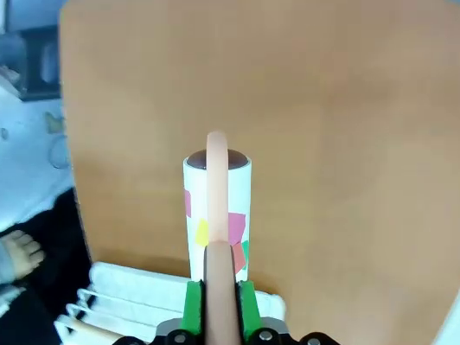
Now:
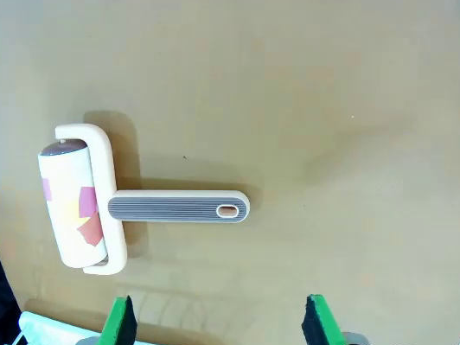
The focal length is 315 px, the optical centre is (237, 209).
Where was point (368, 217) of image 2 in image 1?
[387, 179]
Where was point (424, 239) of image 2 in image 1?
[428, 198]
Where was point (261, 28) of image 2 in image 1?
[319, 46]
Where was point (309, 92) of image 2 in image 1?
[349, 90]
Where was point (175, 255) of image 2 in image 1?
hidden
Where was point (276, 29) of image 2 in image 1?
[328, 47]
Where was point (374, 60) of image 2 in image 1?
[393, 70]
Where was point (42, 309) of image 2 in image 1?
[115, 258]
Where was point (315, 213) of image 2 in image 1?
[350, 174]
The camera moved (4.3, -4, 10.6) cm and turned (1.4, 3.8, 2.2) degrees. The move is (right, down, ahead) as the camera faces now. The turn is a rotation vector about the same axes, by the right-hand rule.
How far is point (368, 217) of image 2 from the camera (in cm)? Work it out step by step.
Match in image 1: (387, 179)
Lens distortion: too large to triangulate
Depth: about 24.7 cm
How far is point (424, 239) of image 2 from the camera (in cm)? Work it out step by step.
Match in image 1: (428, 198)
Lens distortion: too large to triangulate
Depth: about 24.5 cm
